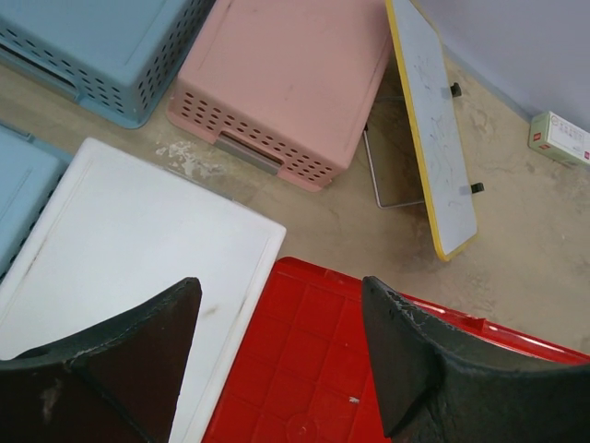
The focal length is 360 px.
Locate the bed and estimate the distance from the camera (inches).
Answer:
not in the image
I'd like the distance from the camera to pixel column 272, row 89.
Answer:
about 14.0 in
